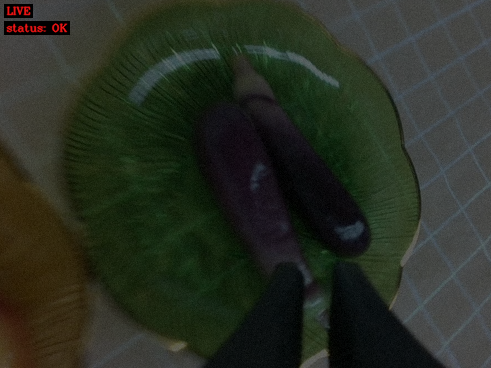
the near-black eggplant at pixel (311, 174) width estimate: 28mm.
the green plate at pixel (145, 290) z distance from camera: 297mm.
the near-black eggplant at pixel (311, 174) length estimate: 152mm.
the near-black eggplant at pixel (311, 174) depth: 329mm.
